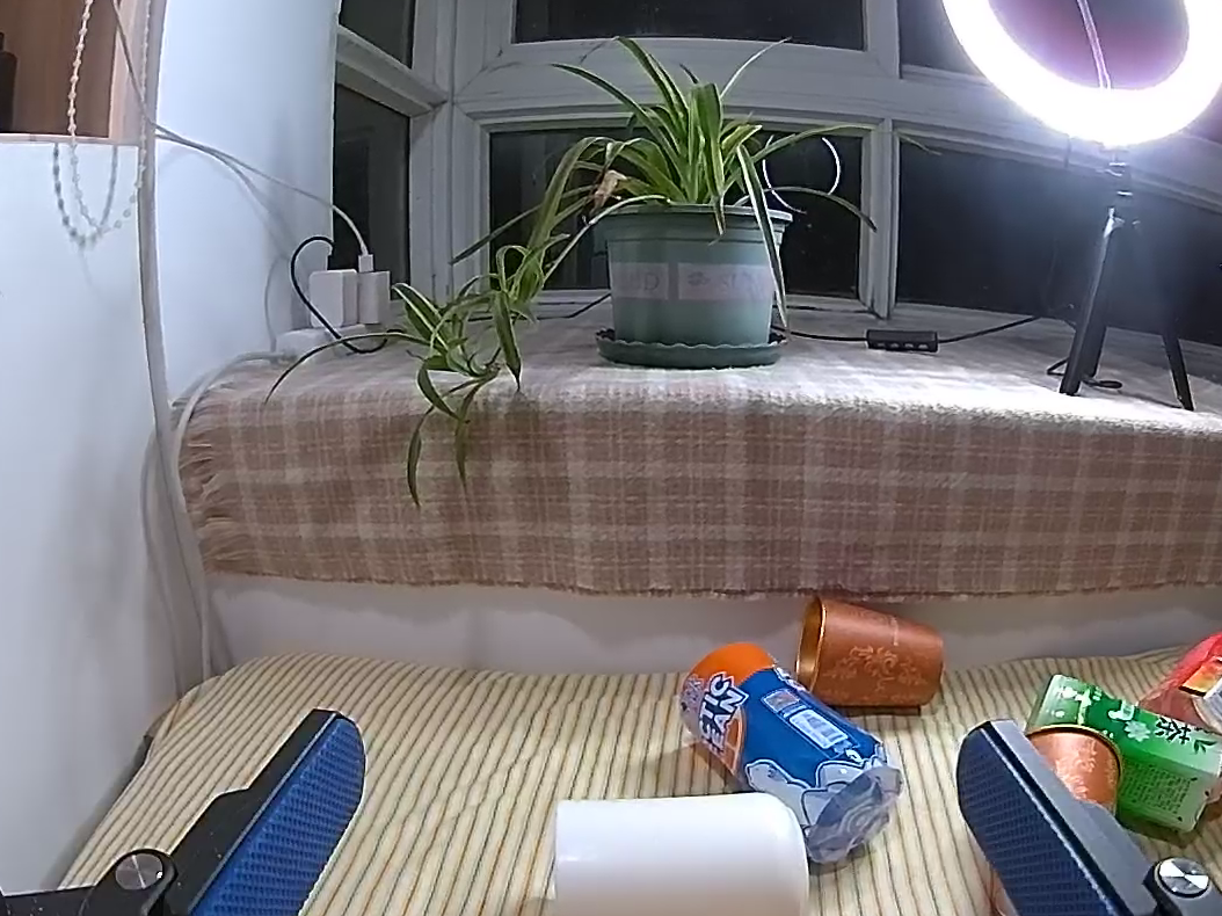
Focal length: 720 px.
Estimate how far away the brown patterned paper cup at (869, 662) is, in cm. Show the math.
True size ≈ 6.0 cm
Opposite edges: (860, 708), (879, 612)
Size in pixels = √((879 − 860)² + (708 − 612)²) = 98 px
Depth = focal length × true size ÷ size in pixels = 720 × 6.0 ÷ 98 = 44.1 cm
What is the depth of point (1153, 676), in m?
0.437
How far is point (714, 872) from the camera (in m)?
0.239
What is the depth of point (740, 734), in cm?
34.2
